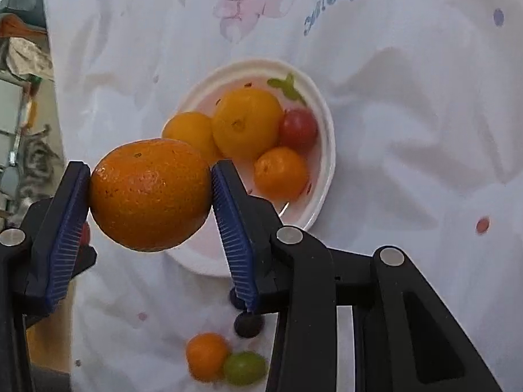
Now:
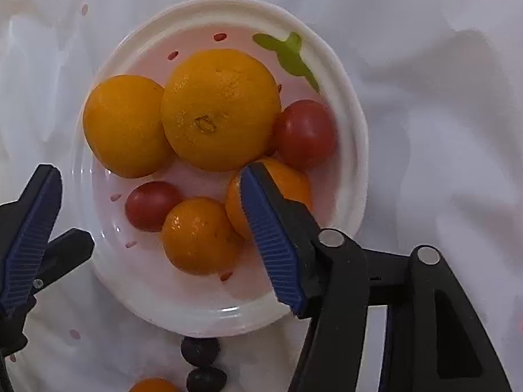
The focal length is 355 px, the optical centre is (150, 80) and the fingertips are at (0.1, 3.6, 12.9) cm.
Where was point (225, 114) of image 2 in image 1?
[249, 117]
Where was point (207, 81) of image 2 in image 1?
[237, 103]
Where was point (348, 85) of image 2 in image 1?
[321, 99]
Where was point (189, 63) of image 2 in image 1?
[227, 99]
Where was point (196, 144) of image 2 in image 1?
[233, 140]
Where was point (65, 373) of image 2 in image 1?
[129, 353]
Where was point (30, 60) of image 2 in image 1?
[113, 119]
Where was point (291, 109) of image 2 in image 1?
[288, 114]
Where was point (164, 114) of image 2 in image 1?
[213, 128]
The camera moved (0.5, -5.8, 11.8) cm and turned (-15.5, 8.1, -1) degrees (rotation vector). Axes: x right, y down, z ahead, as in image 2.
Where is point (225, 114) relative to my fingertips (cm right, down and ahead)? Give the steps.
Same point in image 1: (249, 117)
Lens distortion: small
Without the rotation = (249, 117) rotated by (15.5, -8.1, 1) degrees = (197, 22)
Disparity in y = 22 - 114 = -92 px
Pixels from centre = 22 - 80 = -58 px
Depth = (focal length * move down - pixels from centre * move ahead) / disparity = (355 * (-5.8) - (-58) * 11.8) / (-92) = (-2059 - (-684.4)) / (-92) = -1374.6 / (-92) = 14.9 cm
Right of the camera = (x - centre x) * depth / focal length = (225 - 150) * 14.9 / 355 = 3.1 cm
Down from the camera = (y - centre y) * depth / focal length = (114 - 80) * 14.9 / 355 = 1.4 cm
From the fingertips = (right, down, depth) - fingertips = (3.1, 1.4, 14.9) - (0.1, 3.6, 12.9) = (3.0, -2.2, 2.0) cm
Would closing now pinch that exact spot? no
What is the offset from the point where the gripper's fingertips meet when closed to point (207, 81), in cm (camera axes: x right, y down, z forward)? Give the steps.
Same point in image 1: (237, 103)
Lens distortion: small
Without the rotation = (237, 103) rotated by (15.5, -8.1, 1) degrees = (187, 7)
Disparity in y = 7 - 81 = -74 px
Pixels from centre = 7 - 80 = -73 px
Depth = (focal length * move down - pixels from centre * move ahead) / disparity = (355 * (-5.8) - (-73) * 11.8) / (-74) = (-2059 - (-861.4)) / (-74) = -1197.6 / (-74) = 16.2 cm
Right of the camera = (x - centre x) * depth / focal length = (207 - 150) * 16.2 / 355 = 2.6 cm
Down from the camera = (y - centre y) * depth / focal length = (81 - 80) * 16.2 / 355 = 0.0 cm
From the fingertips = (right, down, depth) - fingertips = (2.6, 0.0, 16.2) - (0.1, 3.6, 12.9) = (2.5, -3.6, 3.3) cm
Would closing now pinch that exact spot? no
